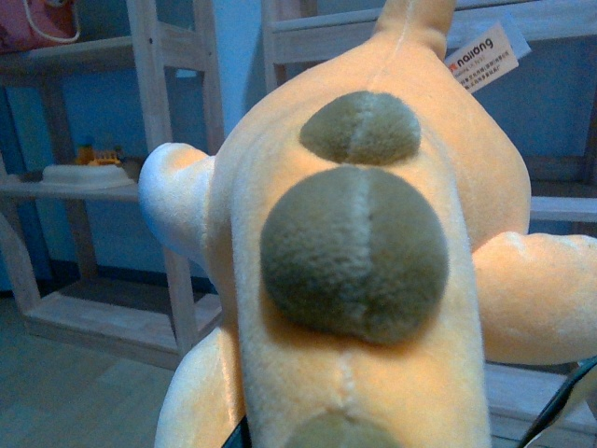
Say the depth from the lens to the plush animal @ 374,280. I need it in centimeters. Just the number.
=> 6.5
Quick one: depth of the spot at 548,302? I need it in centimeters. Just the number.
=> 10.3
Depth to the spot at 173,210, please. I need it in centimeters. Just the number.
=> 13.1
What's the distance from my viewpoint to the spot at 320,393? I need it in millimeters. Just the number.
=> 65
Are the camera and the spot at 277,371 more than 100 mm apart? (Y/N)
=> N.
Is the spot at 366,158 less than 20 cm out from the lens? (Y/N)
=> Y.
